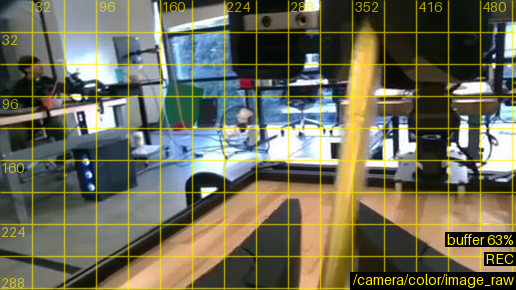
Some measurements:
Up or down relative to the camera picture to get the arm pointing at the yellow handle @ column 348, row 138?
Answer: up
